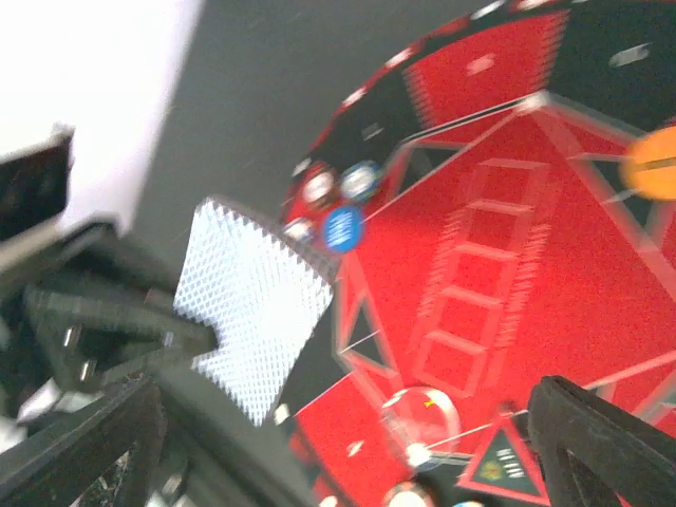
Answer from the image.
**Question:** What's the depth of the surface at (299, 212) in this frame?
a. 46.2 cm
b. 84.2 cm
**Answer:** a. 46.2 cm

**Question:** Looking at this photo, what's the depth of the surface at (335, 206)?
a. 42.9 cm
b. 76.8 cm
**Answer:** a. 42.9 cm

**Question:** Along the viewing direction, how far away is the surface at (420, 359)?
a. 21.6 cm
b. 34.0 cm
c. 84.9 cm
d. 53.8 cm
**Answer:** b. 34.0 cm

**Question:** Which object has the greater depth, the surface at (618, 111) or the surface at (239, 139)?
a. the surface at (239, 139)
b. the surface at (618, 111)
**Answer:** a. the surface at (239, 139)

**Question:** In terms of distance from the camera, does the surface at (675, 246) exceed the surface at (150, 118)?
a. No
b. Yes
**Answer:** a. No

**Question:** How far are the surface at (299, 212) and the surface at (618, 111) from each other?
a. 30.0 cm
b. 42.1 cm
c. 58.9 cm
d. 21.5 cm
**Answer:** a. 30.0 cm

